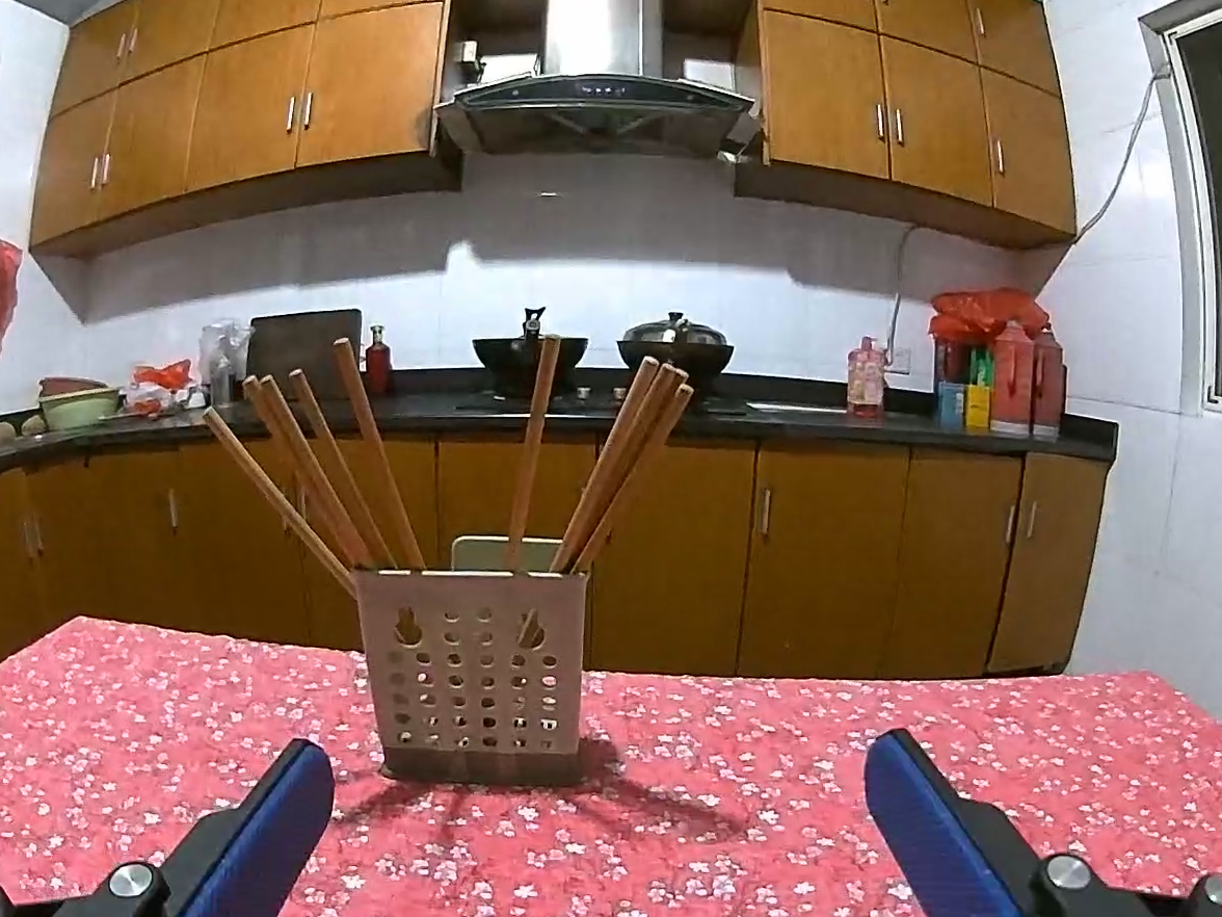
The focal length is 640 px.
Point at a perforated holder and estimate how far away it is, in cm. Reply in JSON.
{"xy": [472, 657], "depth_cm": 35.9}
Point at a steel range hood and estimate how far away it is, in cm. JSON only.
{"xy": [599, 94], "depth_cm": 135.3}
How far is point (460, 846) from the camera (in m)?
0.327
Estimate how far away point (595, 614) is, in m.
1.596
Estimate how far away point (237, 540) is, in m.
1.521
